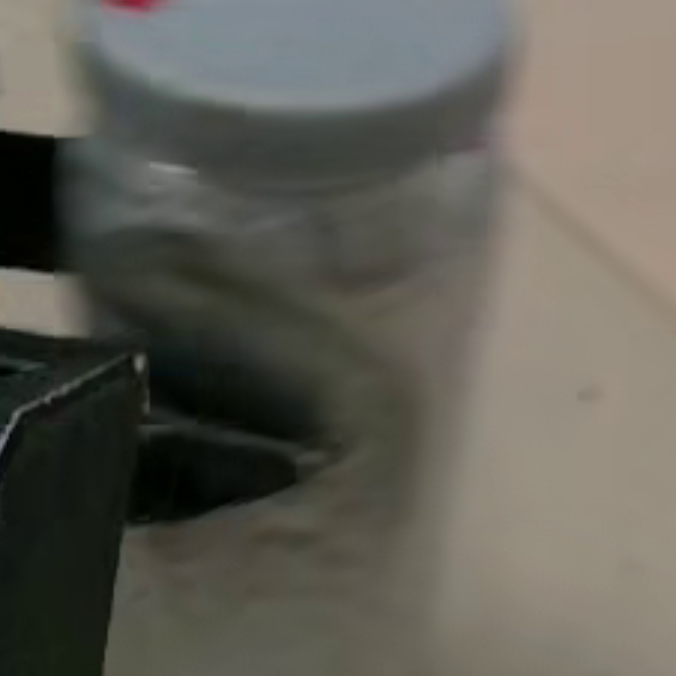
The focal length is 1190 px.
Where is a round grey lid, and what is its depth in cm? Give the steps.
Pixel: (279, 43)
Edge pixels: (79, 41), (512, 41)
Size in the image = 512 - 79 = 433 px
Actual size ≈ 4.9 cm
Depth = focal length * actual size / size in the image = 1190 * 4.9 / 433 = 13.5 cm
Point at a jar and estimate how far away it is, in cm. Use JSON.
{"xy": [288, 174], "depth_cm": 12.8}
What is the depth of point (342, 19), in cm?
13.5
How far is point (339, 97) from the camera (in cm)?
12.5
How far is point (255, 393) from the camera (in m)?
0.148
